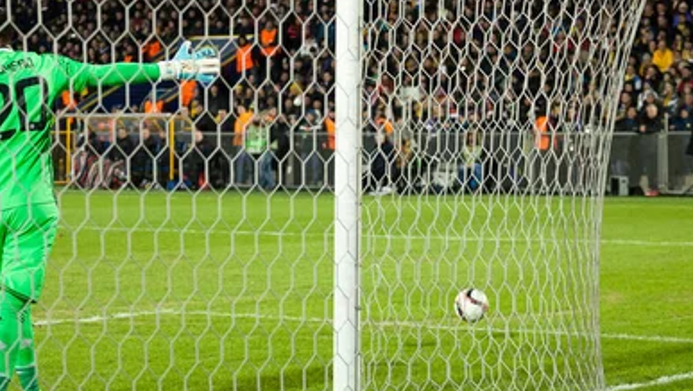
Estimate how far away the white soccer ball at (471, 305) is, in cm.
1971.9
